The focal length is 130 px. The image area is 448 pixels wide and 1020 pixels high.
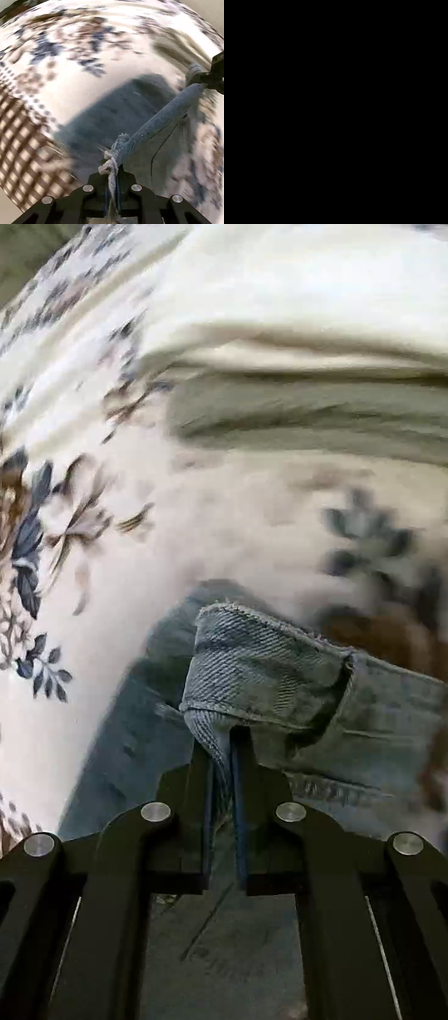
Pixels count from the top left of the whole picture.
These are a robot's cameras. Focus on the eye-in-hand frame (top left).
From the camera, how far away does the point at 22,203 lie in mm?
155

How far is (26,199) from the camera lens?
0.159 meters

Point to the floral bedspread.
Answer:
(70, 52)

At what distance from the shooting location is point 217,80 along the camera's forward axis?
16.5 cm

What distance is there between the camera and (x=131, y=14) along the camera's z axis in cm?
37.1
